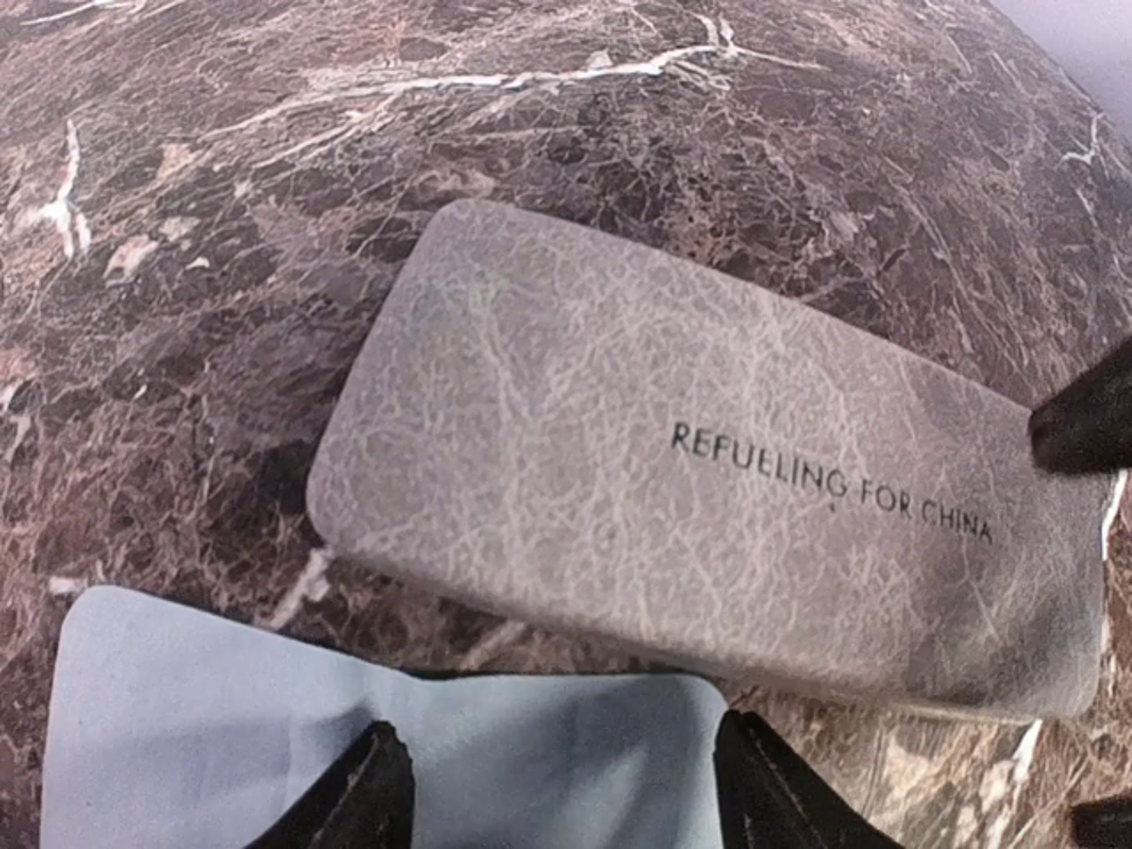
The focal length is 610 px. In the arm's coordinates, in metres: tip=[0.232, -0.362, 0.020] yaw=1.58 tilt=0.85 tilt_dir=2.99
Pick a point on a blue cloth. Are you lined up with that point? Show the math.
Blue cloth: at (213, 726)
Going straight down, the gripper lands at: (557, 743)
Offset right in the image ≈ -0.065 m
Offset up in the image ≈ -0.001 m
Image right, in the arm's axes = (cos(yaw), sin(yaw)) = (cos(1.58), sin(1.58)) = (-0.009, 1.000)
Image up, in the arm's axes = (-sin(yaw), cos(yaw)) = (-1.000, -0.009)
Move = offset right * image right + offset up * image up = -0.065 * (-0.009, 1.000) + (-0.001) * (-1.000, -0.009) = (0.002, -0.065) m
Target = tip + move = (0.232, -0.362) + (0.002, -0.065) = (0.234, -0.427) m
Length of the move = sqrt(0.002^2 + (-0.065)^2) = 0.065 m
Lined up (within 0.02 m)? 0.065 >= 0.02, so no
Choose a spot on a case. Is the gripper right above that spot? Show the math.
Case: at (708, 460)
Going straight down, the gripper lands at: (557, 743)
Offset right in the image ≈ 0.017 m
Offset up in the image ≈ 0.043 m
Image right, in the arm's axes = (cos(yaw), sin(yaw)) = (cos(1.58), sin(1.58)) = (-0.009, 1.000)
Image up, in the arm's axes = (-sin(yaw), cos(yaw)) = (-1.000, -0.009)
Move = offset right * image right + offset up * image up = 0.017 * (-0.009, 1.000) + 0.043 * (-1.000, -0.009) = (-0.043, 0.017) m
Target = tip + move = (0.232, -0.362) + (-0.043, 0.017) = (0.189, -0.345) m
Length of the move = sqrt((-0.043)^2 + 0.017^2) = 0.046 m
Lined up (within 0.02 m)? 0.046 >= 0.02, so no
